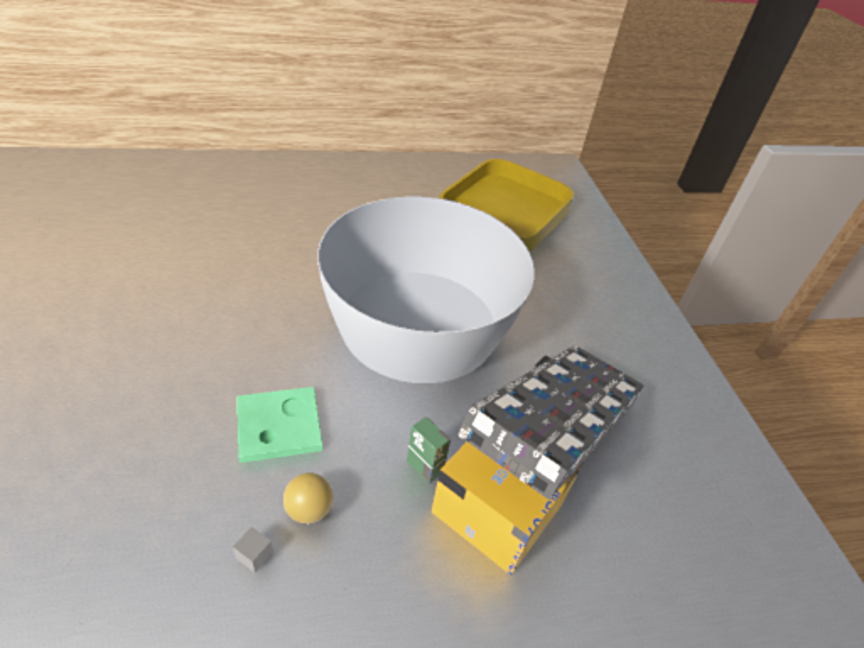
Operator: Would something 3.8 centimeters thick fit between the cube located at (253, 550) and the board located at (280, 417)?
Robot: Yes
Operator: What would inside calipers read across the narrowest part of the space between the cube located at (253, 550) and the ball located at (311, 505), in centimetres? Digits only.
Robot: 2.5
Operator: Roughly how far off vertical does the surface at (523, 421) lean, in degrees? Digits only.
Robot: 66
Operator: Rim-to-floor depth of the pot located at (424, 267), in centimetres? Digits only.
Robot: 9.9
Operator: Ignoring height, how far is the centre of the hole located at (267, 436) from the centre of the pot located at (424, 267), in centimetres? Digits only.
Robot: 22.9
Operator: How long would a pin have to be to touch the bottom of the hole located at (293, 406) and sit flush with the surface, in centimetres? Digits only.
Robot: 0.4
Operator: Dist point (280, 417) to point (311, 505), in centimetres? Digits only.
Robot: 11.6
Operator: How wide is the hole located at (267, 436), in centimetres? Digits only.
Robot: 1.6
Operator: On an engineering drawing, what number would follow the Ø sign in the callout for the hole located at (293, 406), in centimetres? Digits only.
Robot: 2.4
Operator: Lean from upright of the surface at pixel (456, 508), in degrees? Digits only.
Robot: 0
